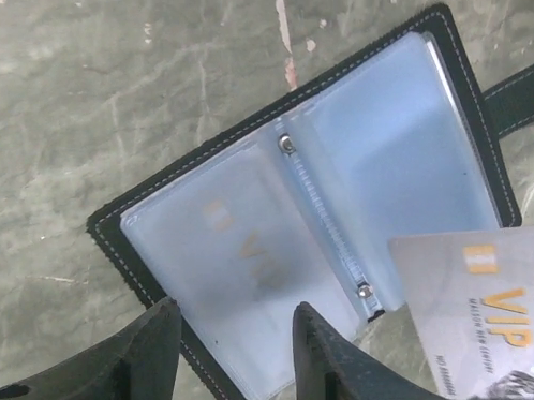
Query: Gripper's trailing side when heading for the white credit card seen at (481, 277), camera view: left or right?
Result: Left.
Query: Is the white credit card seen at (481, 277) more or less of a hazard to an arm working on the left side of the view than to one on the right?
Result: Less.
